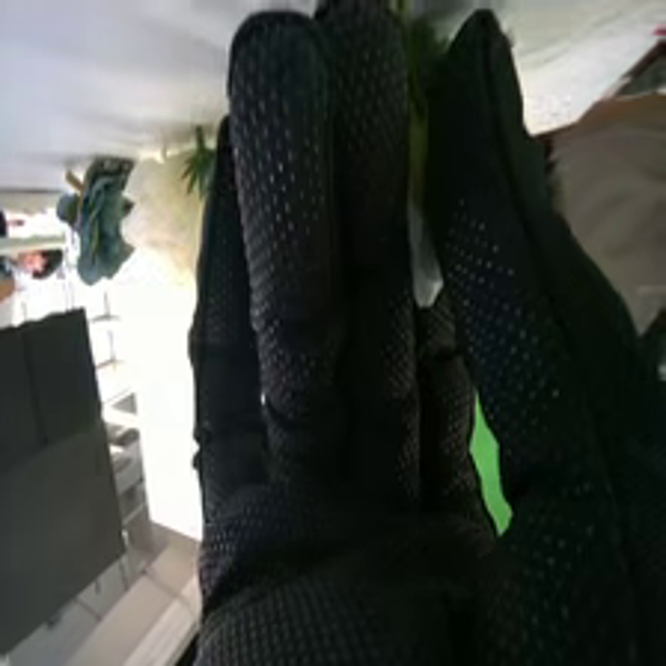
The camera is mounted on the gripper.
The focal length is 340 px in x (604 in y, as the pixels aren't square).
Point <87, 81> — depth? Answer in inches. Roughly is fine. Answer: 4 inches.
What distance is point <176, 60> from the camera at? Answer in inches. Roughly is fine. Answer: 4 inches.
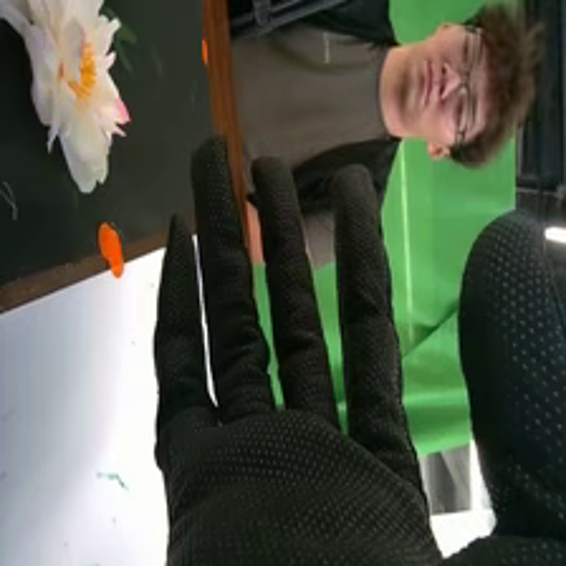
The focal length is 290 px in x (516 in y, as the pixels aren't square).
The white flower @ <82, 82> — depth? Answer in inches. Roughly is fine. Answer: 6 inches.
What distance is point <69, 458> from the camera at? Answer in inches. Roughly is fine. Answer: 6 inches.
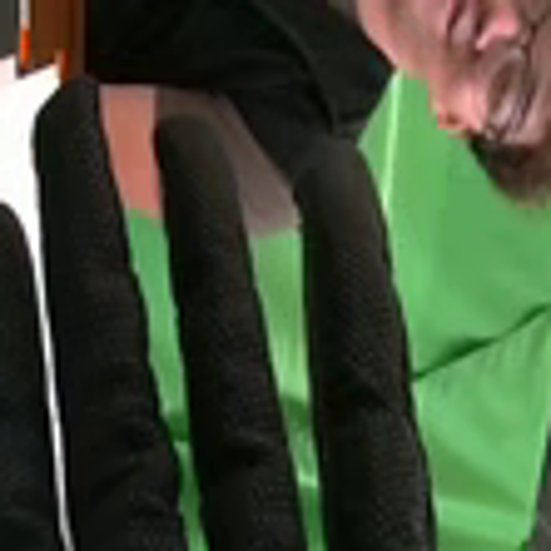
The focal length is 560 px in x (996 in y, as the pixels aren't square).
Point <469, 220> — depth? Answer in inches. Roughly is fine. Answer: 57 inches.
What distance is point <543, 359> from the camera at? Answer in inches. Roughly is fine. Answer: 60 inches.
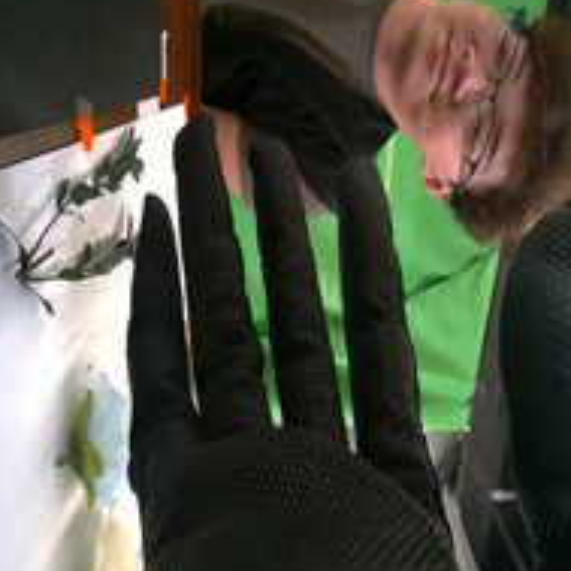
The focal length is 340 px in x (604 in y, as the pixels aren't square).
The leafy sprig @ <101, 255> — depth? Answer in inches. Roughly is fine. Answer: 9 inches.
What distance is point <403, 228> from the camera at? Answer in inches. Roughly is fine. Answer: 56 inches.
